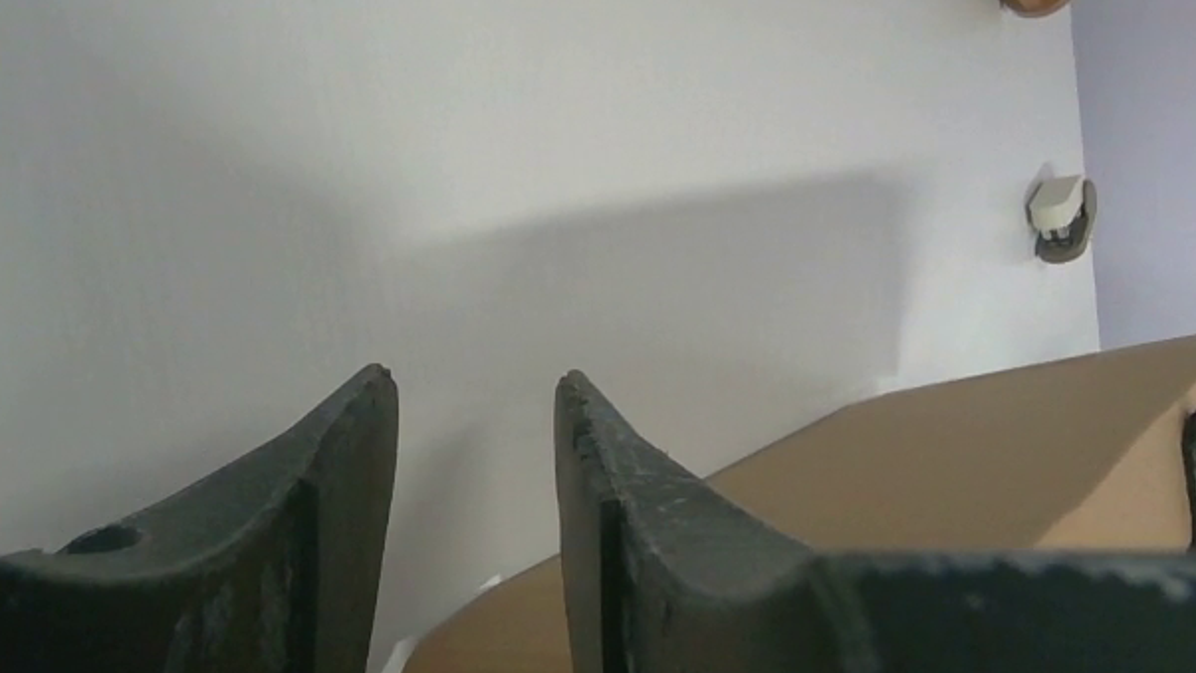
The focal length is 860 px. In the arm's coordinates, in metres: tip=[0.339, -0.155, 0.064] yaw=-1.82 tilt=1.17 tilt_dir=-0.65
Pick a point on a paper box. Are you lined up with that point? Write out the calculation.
Paper box: at (958, 457)
Spot straight below the gripper: (305, 383)
Gap right in the picture ~ 0.140 m
Gap up in the picture ~ -0.017 m
Picture right, in the arm's axes = (cos(yaw), sin(yaw)) = (cos(-1.82), sin(-1.82)) = (-0.247, -0.969)
Picture up, in the arm's axes = (-sin(yaw), cos(yaw)) = (0.969, -0.247)
Move = gap right * picture right + gap up * picture up = 0.140 * (-0.247, -0.969) + (-0.017) * (0.969, -0.247) = (-0.051, -0.131) m
New position = tip + move = (0.339, -0.155) + (-0.051, -0.131) = (0.288, -0.286) m
Distance to move = sqrt((-0.051)**2 + (-0.131)**2) = 0.141 m
Lined up (within 0.02 m)? 0.141 >= 0.02, so no
